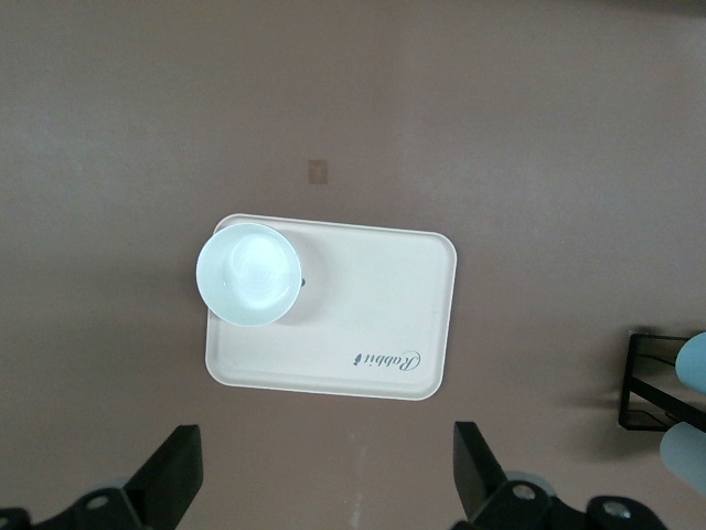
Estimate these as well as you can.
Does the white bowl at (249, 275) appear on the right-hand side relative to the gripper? No.
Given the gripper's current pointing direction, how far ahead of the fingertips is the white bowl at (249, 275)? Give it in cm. About 36 cm, forward only.
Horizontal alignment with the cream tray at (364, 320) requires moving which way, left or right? Right, as far as I can tell.
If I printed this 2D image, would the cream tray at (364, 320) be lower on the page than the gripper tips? No.
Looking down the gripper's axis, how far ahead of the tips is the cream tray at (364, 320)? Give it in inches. Around 15 in to go.
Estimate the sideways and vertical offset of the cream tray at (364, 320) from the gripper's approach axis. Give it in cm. Shift 2 cm to the right and 4 cm down.
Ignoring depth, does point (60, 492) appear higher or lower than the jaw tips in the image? Point (60, 492) is lower in the image.
